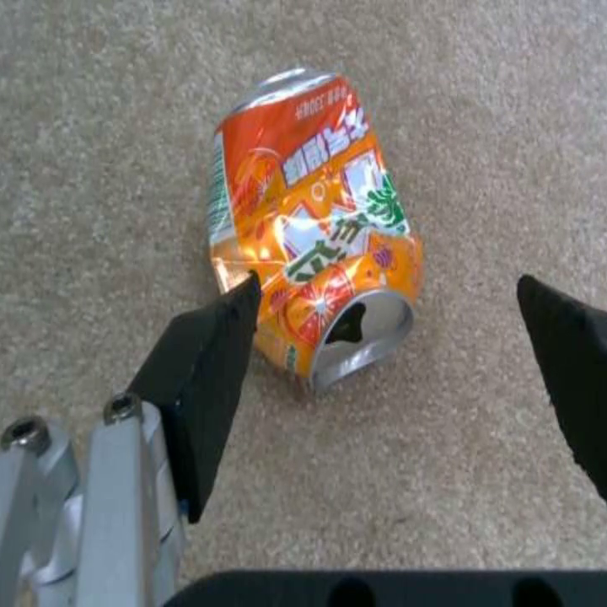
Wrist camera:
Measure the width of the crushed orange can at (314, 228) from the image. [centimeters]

8.5

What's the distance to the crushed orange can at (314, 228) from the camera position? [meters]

0.177

